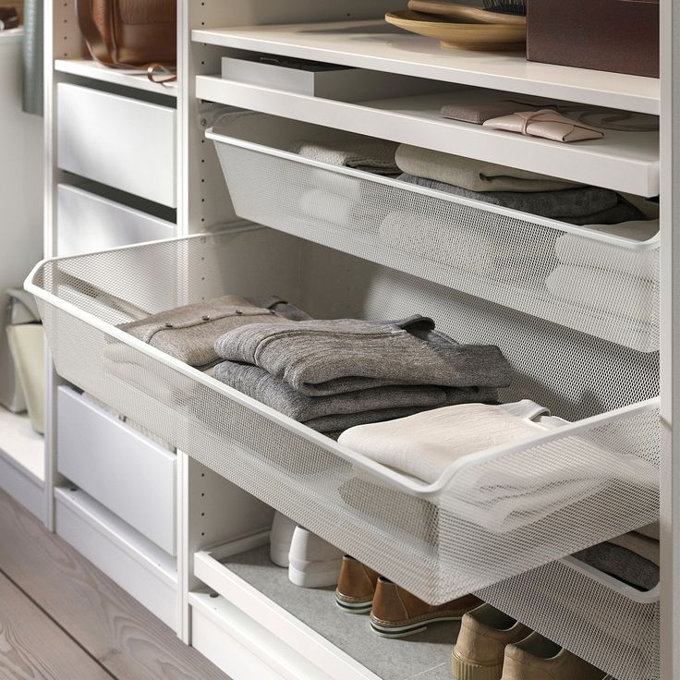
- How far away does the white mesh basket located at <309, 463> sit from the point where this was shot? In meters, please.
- About 2.079 m
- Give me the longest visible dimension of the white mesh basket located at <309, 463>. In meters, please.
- About 0.815 m
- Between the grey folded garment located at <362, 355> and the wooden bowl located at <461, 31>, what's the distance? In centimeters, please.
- About 50.1 cm
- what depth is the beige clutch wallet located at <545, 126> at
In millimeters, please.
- About 2167 mm
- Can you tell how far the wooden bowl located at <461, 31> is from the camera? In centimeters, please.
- About 240.9 cm
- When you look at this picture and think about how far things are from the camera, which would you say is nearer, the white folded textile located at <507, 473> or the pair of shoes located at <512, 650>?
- The white folded textile
